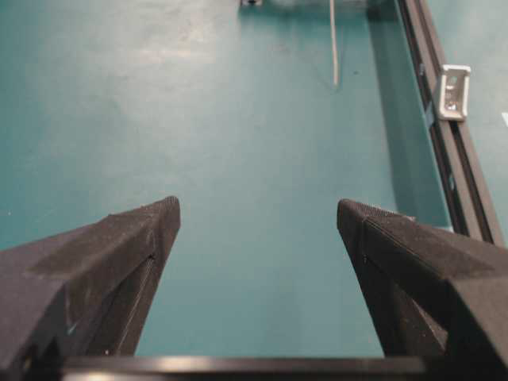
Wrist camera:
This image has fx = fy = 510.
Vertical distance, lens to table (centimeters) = 27
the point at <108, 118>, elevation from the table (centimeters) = 0
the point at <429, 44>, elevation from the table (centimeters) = 3
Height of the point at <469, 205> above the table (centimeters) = 3
